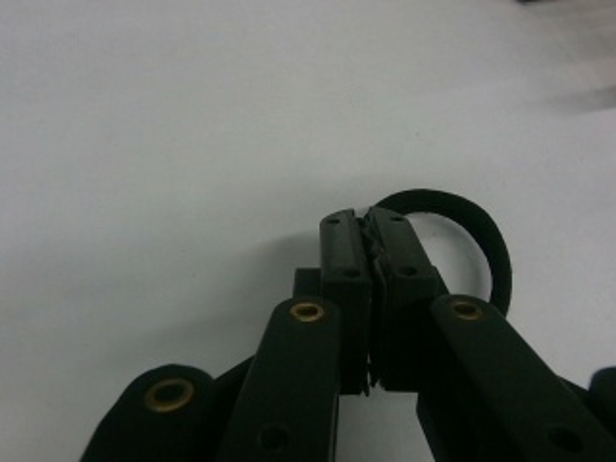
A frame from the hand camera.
Of the spot at pixel (58, 45) and the spot at pixel (191, 218), nearest the camera position is the spot at pixel (191, 218).
The estimated depth of the spot at pixel (588, 233) from the camera is 129 mm.
The image puts the spot at pixel (145, 374) at a depth of 62 mm.
For the spot at pixel (449, 68) versus the spot at pixel (45, 412), the deeper object is the spot at pixel (449, 68).
The z-distance from the camera to the spot at pixel (568, 31) is 173 mm.
